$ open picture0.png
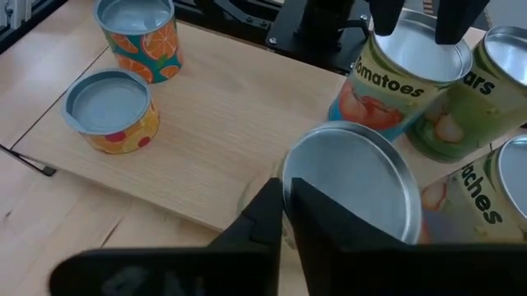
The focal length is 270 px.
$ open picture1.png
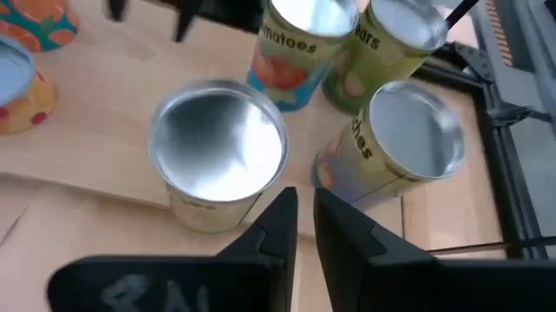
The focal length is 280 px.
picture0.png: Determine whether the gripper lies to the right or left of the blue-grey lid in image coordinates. right
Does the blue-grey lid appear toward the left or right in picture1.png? left
